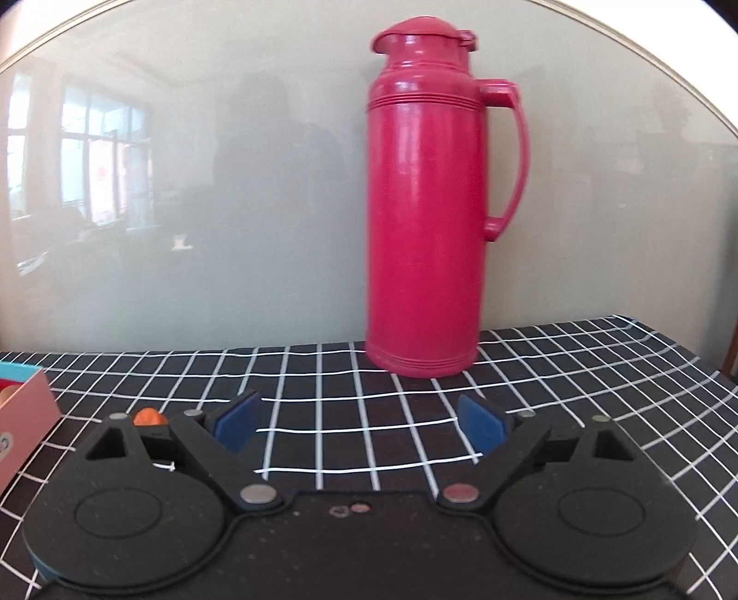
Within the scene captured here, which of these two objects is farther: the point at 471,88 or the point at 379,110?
the point at 379,110

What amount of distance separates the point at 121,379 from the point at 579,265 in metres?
0.673

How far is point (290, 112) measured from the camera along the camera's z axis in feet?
1.187

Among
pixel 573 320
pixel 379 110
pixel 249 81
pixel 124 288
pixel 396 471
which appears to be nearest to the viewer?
pixel 396 471

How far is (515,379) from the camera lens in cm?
34.0

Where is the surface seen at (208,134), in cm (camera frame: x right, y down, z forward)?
(-19.2, -22.5, 35.6)

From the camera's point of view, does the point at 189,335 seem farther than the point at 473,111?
Yes

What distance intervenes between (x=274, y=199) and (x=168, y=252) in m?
0.160

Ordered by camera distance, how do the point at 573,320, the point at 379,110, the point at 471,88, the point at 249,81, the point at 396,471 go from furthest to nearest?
the point at 573,320 → the point at 249,81 → the point at 379,110 → the point at 471,88 → the point at 396,471

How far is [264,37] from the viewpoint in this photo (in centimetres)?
31.8

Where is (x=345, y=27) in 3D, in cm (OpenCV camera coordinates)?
(-2.1, -36.6, 32.6)

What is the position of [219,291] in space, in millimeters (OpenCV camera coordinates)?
(-186, -30, 425)

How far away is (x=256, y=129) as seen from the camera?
1.194 feet

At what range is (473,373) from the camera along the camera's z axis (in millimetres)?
357

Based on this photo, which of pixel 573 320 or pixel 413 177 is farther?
pixel 573 320

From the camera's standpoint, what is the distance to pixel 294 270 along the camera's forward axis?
0.429 meters

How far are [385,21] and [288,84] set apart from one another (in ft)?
0.518

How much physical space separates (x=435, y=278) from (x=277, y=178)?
0.226m

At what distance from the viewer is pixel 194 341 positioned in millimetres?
441

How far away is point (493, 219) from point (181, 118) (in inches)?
15.57

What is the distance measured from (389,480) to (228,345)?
1.028 feet

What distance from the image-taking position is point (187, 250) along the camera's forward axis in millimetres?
402

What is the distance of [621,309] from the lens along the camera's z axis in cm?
51.4
